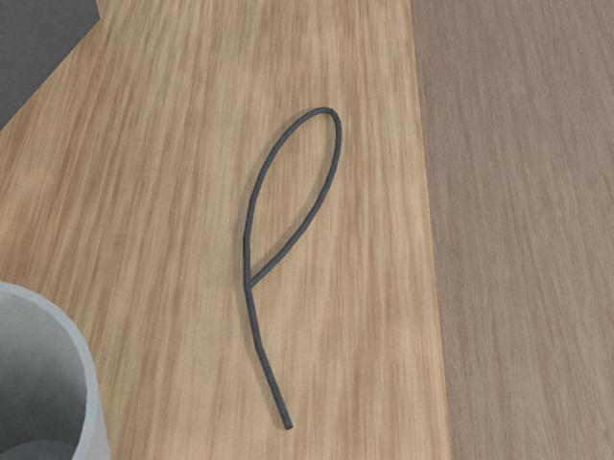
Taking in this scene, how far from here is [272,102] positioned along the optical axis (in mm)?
421

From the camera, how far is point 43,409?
28.2cm

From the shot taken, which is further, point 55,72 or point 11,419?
point 55,72

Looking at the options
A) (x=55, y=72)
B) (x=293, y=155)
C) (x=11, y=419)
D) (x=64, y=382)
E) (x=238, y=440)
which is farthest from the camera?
(x=55, y=72)

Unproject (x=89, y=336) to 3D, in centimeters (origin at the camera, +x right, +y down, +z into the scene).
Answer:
(-9.9, 4.9, 33.2)

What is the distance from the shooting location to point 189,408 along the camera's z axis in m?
0.314

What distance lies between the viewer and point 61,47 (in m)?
0.432

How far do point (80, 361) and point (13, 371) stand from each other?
5.6cm

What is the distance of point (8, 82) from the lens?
0.396m

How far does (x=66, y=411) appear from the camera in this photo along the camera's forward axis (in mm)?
276

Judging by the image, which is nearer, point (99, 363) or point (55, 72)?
point (99, 363)

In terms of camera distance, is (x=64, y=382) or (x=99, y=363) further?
(x=99, y=363)

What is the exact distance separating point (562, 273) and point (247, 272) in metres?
1.000

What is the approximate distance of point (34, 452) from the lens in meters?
0.297

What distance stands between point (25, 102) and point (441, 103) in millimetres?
1146

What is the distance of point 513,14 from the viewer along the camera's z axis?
1.628 m

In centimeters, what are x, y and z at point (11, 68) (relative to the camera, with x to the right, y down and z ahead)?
(-15.9, -8.7, 39.5)

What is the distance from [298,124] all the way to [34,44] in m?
0.154

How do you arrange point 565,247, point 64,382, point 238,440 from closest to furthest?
1. point 64,382
2. point 238,440
3. point 565,247

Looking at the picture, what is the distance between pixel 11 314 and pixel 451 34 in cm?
148.1

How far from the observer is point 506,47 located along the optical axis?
1.564 metres

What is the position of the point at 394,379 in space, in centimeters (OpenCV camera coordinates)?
(3.9, 6.6, 32.4)

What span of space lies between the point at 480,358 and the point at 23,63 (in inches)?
35.47
